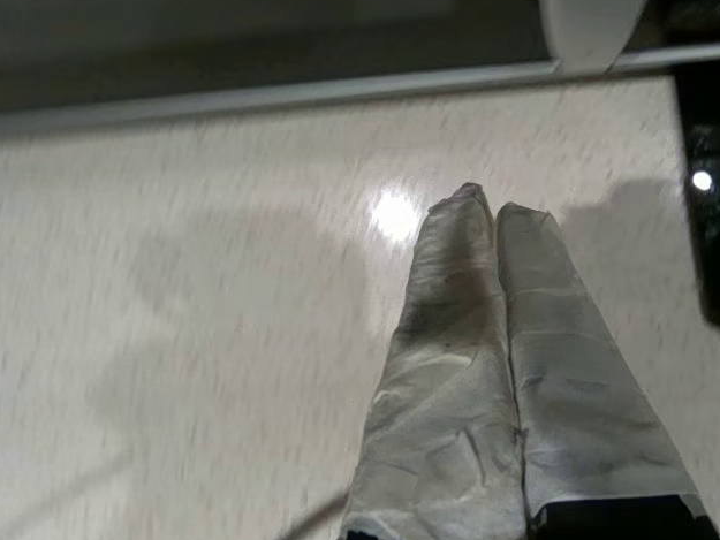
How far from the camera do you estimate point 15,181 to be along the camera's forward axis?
1.166 feet

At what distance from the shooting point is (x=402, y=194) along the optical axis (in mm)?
323

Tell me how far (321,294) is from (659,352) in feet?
0.452

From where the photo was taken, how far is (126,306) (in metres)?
0.330

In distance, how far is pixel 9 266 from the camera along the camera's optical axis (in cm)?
34.3

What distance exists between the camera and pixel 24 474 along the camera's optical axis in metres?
0.317

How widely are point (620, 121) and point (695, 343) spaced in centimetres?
9.8

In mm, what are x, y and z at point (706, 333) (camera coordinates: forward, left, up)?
(284, -135, -24)

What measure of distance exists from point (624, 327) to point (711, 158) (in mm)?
80

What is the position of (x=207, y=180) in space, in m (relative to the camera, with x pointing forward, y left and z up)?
(0.341, 0.067, 0.040)

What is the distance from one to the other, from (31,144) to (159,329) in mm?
112

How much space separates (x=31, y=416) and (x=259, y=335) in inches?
3.92

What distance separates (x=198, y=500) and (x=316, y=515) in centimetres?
4.7

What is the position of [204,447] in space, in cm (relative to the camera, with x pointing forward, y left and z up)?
(30.8, 6.1, -7.0)

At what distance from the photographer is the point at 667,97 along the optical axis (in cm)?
31.2

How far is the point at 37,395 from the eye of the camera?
0.325 meters

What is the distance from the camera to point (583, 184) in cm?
30.9

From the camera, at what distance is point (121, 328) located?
12.90 inches
